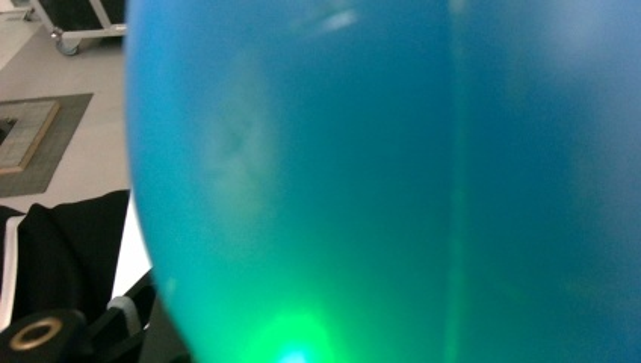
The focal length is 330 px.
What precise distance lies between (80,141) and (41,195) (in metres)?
0.30

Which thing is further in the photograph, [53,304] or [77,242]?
[77,242]

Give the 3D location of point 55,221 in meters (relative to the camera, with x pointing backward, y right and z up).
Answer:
(-0.367, -0.298, -0.046)

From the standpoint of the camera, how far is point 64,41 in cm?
172.0

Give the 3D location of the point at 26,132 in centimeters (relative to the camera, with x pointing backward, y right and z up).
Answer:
(-144.5, -130.0, 21.5)

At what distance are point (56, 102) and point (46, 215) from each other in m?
1.64

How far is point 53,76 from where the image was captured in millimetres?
1738

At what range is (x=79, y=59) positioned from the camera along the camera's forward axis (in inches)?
72.93

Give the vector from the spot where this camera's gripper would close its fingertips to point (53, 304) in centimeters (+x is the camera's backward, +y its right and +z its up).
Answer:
(-19.3, -25.8, -10.9)

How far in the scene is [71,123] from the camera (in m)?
1.49

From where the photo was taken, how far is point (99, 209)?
15.11 inches

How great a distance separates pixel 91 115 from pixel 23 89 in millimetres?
487

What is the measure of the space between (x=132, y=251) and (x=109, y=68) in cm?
195.6

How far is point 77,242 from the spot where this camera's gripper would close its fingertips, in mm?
366

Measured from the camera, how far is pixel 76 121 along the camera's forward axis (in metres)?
1.49

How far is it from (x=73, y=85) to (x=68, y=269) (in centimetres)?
179.1

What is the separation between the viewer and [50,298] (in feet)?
1.01

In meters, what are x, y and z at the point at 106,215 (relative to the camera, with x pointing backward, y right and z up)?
(-0.379, -0.248, -0.040)

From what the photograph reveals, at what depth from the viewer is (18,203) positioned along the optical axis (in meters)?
1.19

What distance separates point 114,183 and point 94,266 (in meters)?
1.07

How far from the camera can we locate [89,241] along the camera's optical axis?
13.98 inches
